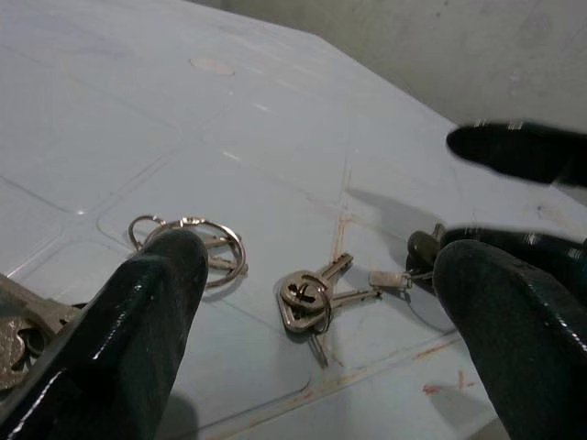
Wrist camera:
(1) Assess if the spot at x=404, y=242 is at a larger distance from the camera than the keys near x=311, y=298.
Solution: Yes
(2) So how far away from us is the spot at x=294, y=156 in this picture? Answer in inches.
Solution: 11.4 inches
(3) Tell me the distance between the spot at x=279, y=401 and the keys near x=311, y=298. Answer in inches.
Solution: 1.9 inches
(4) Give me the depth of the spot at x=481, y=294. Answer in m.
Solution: 0.084 metres
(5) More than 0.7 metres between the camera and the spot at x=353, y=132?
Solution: No
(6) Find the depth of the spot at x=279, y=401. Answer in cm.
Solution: 12.5 centimetres
